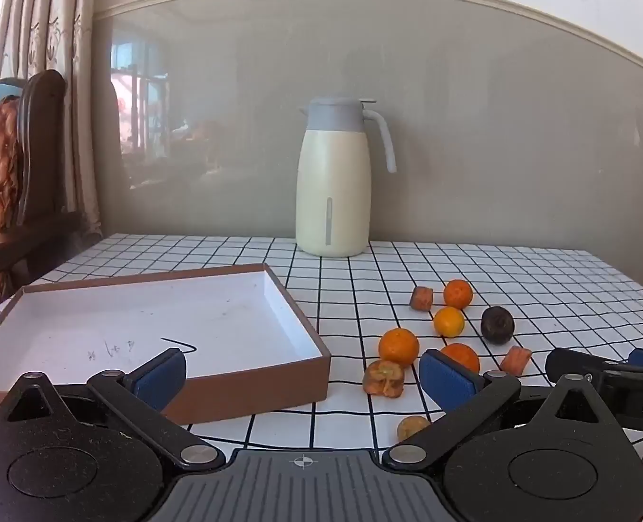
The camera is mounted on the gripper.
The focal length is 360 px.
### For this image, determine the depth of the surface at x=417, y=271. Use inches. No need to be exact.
That's 22 inches.

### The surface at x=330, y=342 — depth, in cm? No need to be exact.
Around 37 centimeters.

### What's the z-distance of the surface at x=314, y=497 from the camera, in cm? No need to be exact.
Around 5 centimeters.

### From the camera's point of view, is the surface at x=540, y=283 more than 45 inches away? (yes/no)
no

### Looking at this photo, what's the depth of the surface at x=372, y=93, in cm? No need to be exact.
Roughly 65 centimeters from the viewpoint.

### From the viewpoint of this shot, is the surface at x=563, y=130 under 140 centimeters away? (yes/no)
yes

